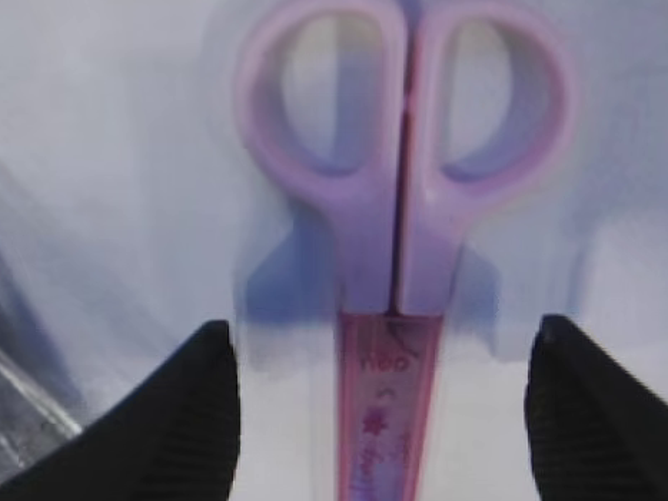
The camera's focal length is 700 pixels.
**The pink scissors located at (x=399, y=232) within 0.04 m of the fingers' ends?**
yes

